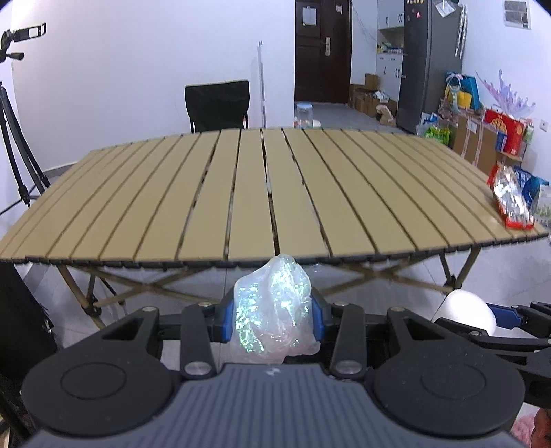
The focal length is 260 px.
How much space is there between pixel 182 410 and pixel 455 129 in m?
2.81

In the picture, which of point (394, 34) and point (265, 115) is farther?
point (394, 34)

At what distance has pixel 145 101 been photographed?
5.257 ft

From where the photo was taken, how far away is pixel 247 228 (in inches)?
13.00

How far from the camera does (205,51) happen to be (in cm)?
143.9

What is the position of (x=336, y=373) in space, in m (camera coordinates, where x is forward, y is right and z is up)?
(0.058, 0.016, -0.037)

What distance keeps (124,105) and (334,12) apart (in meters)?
3.43

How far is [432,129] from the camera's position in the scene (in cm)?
201.0

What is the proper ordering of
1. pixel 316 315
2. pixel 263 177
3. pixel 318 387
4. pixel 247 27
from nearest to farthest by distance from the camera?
1. pixel 318 387
2. pixel 316 315
3. pixel 263 177
4. pixel 247 27

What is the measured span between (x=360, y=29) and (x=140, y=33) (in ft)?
11.18

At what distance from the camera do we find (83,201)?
1.327 ft

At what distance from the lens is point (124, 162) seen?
556 mm

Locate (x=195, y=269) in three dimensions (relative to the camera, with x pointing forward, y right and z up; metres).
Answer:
(0.281, -0.091, -0.044)

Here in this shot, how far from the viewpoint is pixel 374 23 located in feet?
9.56

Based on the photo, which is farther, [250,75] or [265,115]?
[265,115]

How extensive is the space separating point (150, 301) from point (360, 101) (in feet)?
12.34

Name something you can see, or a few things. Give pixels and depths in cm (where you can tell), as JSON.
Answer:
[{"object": "slatted tan table", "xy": [241, 193], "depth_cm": 40.3}, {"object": "grey fridge", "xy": [430, 62], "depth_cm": 187.2}, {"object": "crumpled clear iridescent plastic wrap", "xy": [272, 310]}, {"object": "black chair", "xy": [217, 105], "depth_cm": 126.6}]

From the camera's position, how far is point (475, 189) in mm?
439
